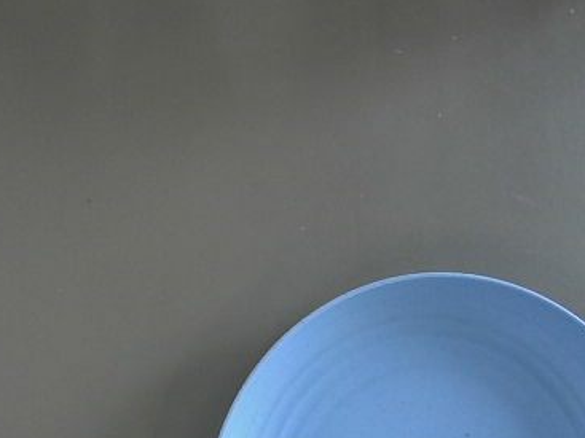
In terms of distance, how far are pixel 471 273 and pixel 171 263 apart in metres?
0.152

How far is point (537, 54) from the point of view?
1.324 feet

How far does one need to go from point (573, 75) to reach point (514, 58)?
0.033 metres

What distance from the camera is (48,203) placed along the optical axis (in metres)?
0.359

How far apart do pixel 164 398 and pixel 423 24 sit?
234mm

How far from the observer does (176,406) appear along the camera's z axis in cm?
35.3

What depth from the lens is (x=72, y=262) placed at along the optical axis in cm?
35.7

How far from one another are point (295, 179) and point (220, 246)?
0.168 ft

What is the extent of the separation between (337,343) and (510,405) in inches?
3.72

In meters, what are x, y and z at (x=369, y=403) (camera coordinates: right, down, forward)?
(0.037, 0.091, 0.362)

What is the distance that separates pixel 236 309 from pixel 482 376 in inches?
4.97

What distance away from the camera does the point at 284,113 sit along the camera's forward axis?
38.1cm

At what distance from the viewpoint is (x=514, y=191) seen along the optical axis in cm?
39.1

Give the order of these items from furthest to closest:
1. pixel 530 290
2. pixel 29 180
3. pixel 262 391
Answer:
1. pixel 530 290
2. pixel 29 180
3. pixel 262 391

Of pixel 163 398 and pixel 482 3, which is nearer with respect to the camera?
pixel 163 398

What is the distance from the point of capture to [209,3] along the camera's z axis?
0.385 metres

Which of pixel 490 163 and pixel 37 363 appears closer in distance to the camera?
pixel 37 363

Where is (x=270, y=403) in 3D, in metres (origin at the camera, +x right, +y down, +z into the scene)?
(-0.010, 0.086, 0.343)

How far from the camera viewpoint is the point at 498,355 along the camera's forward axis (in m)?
0.369

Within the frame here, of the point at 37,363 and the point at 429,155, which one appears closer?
the point at 37,363

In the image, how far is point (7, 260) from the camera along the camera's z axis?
352mm

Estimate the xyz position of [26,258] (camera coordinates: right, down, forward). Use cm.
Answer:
(-12.9, 1.9, 35.4)

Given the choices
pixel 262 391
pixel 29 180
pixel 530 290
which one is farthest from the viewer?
pixel 530 290
